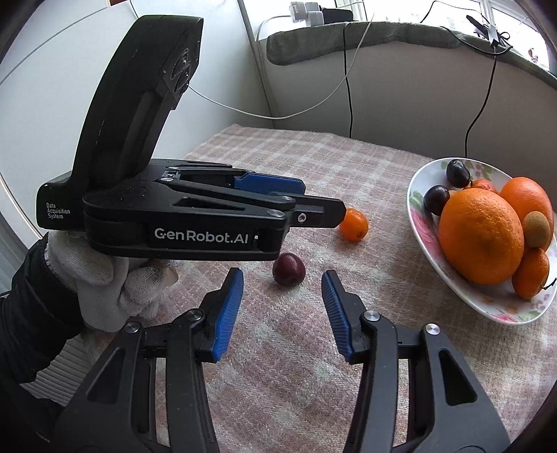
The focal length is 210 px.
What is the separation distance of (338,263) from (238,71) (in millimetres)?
493

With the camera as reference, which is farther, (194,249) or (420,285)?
(420,285)

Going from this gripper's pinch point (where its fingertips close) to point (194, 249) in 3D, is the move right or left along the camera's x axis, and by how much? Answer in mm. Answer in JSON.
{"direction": "left", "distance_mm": 31}

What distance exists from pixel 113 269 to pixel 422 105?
451 mm

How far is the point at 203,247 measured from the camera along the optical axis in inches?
2.82

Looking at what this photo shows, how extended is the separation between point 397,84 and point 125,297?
45.7cm

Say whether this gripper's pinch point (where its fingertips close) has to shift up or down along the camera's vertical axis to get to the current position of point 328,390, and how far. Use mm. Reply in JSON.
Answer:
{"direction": "down", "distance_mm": 63}

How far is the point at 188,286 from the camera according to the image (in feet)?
0.562

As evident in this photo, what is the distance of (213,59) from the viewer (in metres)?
0.359

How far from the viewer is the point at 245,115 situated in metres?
0.491

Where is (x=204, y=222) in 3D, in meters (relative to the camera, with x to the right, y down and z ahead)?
(-0.025, 0.001, 0.069)

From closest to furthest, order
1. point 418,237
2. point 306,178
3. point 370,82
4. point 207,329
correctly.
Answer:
1. point 207,329
2. point 418,237
3. point 306,178
4. point 370,82

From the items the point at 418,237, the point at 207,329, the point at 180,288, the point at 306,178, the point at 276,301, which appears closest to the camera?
the point at 207,329

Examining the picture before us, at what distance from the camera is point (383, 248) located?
0.160 m

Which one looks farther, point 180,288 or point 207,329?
point 180,288

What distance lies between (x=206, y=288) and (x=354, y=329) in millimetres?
134

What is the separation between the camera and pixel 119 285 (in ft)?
0.327

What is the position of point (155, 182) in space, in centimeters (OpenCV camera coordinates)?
(-6.1, -1.9, 9.1)

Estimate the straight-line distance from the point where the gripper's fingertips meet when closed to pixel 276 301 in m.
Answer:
0.029

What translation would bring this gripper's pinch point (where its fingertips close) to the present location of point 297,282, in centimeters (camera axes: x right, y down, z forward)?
(1.1, 0.8, 1.9)

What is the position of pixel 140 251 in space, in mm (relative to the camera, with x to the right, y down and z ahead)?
(-49, 11, 63)

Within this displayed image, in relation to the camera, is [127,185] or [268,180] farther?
[268,180]

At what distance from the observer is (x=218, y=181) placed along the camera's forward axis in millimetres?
148

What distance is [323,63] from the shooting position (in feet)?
1.124

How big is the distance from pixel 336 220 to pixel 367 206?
8.1cm

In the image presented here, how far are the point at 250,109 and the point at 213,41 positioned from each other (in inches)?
8.21

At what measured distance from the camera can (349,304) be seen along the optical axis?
82mm
